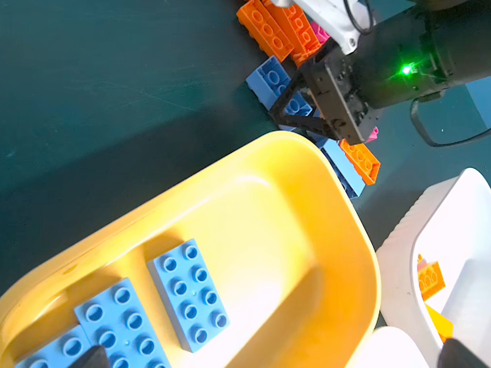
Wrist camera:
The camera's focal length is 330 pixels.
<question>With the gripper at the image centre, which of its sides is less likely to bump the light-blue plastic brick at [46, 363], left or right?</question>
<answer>right</answer>
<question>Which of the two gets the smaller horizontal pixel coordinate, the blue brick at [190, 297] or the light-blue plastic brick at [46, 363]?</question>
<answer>the light-blue plastic brick</answer>
